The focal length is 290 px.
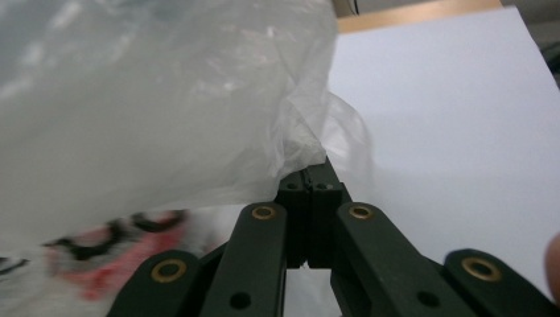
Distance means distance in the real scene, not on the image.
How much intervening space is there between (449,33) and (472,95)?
4.16 inches

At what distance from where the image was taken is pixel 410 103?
0.239m

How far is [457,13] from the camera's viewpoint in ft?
1.141

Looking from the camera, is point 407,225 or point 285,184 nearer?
point 285,184

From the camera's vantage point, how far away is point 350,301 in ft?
0.224

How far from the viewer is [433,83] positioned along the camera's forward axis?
9.72 inches

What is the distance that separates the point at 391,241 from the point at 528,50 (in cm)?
27.8

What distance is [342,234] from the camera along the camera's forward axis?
2.71 inches

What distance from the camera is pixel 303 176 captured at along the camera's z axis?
0.302ft

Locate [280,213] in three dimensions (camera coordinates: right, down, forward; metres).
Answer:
(0.000, 0.014, 0.074)

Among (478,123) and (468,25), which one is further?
(468,25)

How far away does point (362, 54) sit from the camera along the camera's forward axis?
1.028ft

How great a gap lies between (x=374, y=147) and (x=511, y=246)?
0.101 m

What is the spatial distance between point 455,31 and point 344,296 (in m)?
0.320

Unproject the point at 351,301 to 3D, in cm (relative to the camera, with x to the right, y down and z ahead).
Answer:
(1.7, 3.4, 6.8)

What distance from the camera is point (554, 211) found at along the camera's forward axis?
0.150 metres

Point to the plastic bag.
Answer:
[165,112]

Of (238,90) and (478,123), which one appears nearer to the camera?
(238,90)
